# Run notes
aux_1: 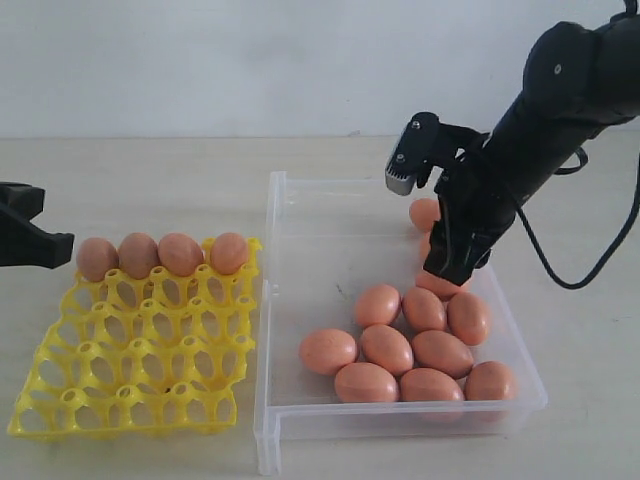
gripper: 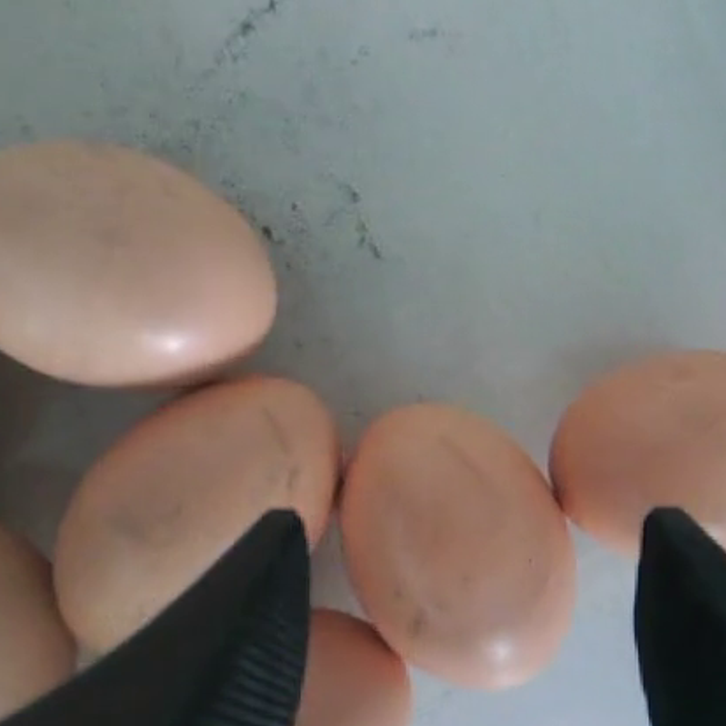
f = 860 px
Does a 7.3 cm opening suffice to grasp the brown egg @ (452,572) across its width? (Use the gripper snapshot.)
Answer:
yes
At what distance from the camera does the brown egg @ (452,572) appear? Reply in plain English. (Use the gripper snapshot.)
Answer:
I'd say 15.7 cm.
